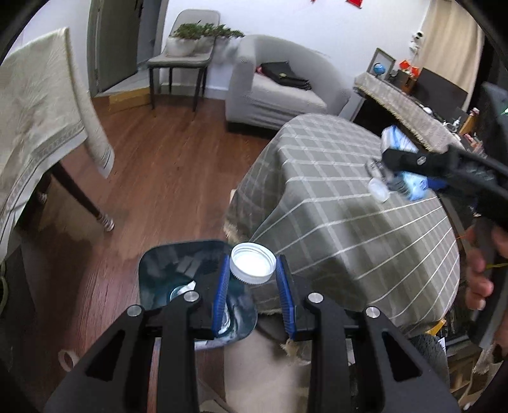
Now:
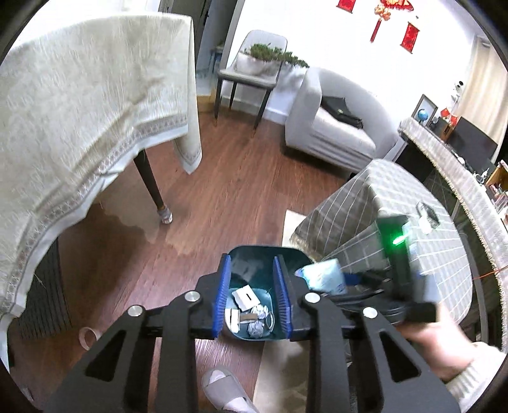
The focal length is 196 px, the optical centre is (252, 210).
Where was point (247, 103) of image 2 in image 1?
[188, 85]
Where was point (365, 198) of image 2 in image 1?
[277, 165]
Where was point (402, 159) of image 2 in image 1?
[362, 116]
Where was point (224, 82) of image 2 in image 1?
[159, 69]
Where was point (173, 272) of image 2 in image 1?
[121, 280]
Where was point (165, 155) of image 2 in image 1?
hidden
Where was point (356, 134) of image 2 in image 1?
[302, 96]
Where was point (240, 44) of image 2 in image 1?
[171, 27]
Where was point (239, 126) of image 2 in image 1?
[180, 111]
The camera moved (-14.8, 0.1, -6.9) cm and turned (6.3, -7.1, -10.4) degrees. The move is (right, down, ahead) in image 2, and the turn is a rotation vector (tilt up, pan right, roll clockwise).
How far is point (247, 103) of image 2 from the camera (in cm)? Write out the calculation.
Same point in image 1: (188, 85)
Lens distortion: too large to triangulate
Depth by eye ≈ 162.5 cm
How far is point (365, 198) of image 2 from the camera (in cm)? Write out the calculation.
Same point in image 1: (277, 165)
Lens distortion: too large to triangulate
Depth by eye ≈ 34.5 cm
